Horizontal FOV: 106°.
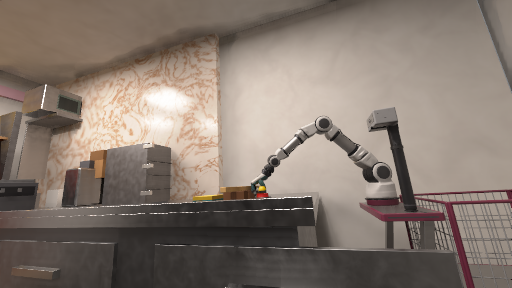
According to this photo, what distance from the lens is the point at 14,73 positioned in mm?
3157

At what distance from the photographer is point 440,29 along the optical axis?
187.3cm

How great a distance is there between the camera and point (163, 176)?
2246 millimetres

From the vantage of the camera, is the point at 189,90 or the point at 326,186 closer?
the point at 326,186

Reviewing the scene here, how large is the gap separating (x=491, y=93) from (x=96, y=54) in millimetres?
4583

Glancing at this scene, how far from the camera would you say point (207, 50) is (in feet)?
8.309

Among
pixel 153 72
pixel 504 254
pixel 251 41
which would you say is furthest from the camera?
pixel 153 72

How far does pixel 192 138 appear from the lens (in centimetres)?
235.2

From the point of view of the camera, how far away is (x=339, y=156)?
6.381 feet

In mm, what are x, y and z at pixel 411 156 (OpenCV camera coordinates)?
(1397, 112, 1758)

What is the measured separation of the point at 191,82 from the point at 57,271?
2.097 m

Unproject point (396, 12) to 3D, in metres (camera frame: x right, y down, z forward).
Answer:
(1.457, -1.364, 2.029)

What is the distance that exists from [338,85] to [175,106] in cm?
197.2

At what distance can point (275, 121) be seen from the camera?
2222 mm

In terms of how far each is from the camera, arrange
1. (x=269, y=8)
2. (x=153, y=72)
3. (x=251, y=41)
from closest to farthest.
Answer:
(x=269, y=8) < (x=251, y=41) < (x=153, y=72)

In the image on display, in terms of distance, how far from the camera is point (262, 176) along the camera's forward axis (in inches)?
46.92

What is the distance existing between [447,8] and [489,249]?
7.054 ft

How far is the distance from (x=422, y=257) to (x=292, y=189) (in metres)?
1.444

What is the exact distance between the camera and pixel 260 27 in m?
2.522

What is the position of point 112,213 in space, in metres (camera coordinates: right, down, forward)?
(-0.709, 0.343, 0.967)

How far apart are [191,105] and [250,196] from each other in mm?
1608

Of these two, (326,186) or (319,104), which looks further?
(319,104)

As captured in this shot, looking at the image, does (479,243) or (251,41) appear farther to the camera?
(251,41)
